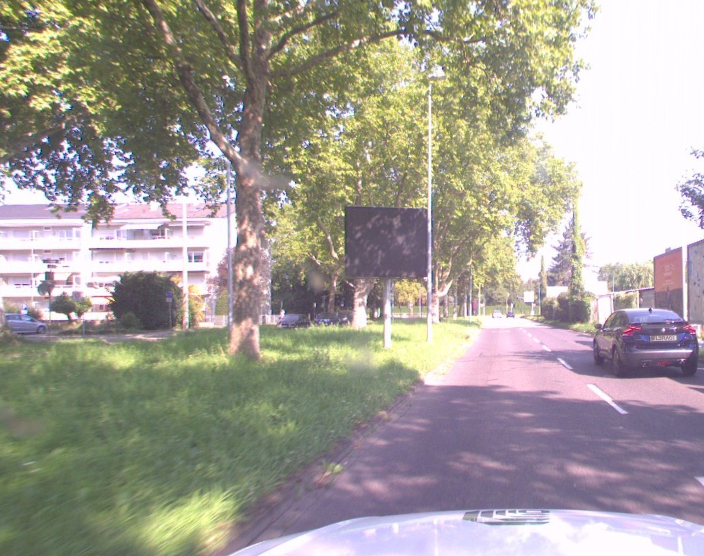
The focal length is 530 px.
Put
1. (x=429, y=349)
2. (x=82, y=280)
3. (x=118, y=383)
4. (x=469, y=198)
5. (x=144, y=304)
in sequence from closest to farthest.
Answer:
(x=118, y=383) → (x=429, y=349) → (x=469, y=198) → (x=144, y=304) → (x=82, y=280)

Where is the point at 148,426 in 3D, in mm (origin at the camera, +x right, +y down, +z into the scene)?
(-1869, 1446, 5866)

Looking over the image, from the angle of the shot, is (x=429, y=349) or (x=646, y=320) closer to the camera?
(x=646, y=320)

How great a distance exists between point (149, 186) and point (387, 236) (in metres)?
6.12

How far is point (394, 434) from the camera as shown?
6460mm

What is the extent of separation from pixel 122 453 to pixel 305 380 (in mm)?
3745

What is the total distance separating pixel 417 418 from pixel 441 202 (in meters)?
28.9

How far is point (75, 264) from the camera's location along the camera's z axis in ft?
243

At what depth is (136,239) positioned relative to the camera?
70.9 metres

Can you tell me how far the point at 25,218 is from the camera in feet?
252

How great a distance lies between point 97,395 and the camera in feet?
24.3

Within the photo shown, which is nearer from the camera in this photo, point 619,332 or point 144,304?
point 619,332

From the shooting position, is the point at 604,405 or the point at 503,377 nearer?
the point at 604,405

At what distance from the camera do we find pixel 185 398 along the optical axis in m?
6.81

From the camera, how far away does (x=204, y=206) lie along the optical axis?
26823 mm

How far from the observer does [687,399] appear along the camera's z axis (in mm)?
7129

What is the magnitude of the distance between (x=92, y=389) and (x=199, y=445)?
10.9 feet

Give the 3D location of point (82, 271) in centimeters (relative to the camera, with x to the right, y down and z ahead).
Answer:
(-3017, -45, 7446)

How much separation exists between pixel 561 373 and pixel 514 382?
1.78m

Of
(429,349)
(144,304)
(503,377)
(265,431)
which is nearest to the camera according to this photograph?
(265,431)

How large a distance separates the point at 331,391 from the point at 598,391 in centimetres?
462

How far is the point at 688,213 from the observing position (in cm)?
1237

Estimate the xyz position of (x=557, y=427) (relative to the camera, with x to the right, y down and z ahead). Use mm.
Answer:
(2501, 1822, 6068)
